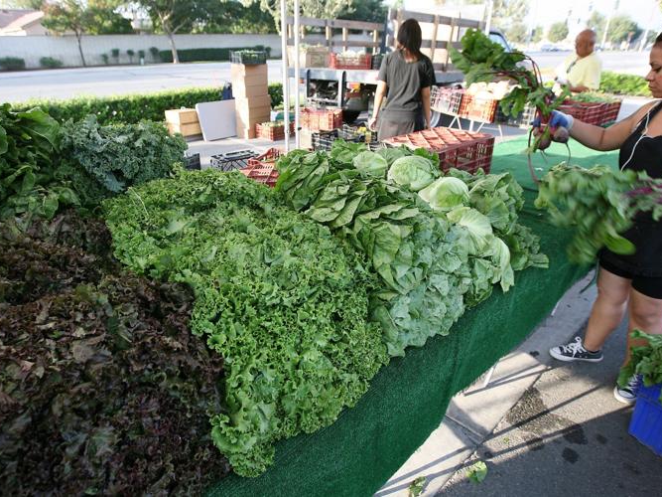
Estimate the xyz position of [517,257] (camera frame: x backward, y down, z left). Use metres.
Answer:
(-2.90, 0.06, -1.25)

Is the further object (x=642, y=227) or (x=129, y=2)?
(x=129, y=2)

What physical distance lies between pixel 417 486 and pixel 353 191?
205cm

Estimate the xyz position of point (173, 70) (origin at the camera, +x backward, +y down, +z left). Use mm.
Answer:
(-34828, -15165, 13473)

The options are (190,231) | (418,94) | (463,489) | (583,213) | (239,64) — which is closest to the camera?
(190,231)

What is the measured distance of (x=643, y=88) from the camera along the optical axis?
22920 millimetres

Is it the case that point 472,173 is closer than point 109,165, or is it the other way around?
point 109,165

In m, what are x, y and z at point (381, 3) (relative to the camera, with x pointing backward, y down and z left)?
(-53.65, -31.14, -6.33)

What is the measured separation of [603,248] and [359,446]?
2.64 m

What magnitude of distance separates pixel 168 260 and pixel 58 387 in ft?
2.40

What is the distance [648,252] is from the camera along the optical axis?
9.67 ft

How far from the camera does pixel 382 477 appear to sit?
211 cm

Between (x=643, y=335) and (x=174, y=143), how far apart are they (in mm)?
3579

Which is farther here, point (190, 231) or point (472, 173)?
point (472, 173)

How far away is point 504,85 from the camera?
10.8 meters

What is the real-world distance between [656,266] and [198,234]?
2998 mm

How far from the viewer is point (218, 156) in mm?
4401

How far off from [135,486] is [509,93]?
313cm

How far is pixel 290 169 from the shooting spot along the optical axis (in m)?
2.49

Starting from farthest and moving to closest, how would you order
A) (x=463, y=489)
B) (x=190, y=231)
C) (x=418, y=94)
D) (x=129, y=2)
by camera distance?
(x=129, y=2), (x=418, y=94), (x=463, y=489), (x=190, y=231)

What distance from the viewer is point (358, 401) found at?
74.8 inches

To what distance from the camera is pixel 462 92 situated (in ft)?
33.1

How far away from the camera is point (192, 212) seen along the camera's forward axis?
7.33 feet
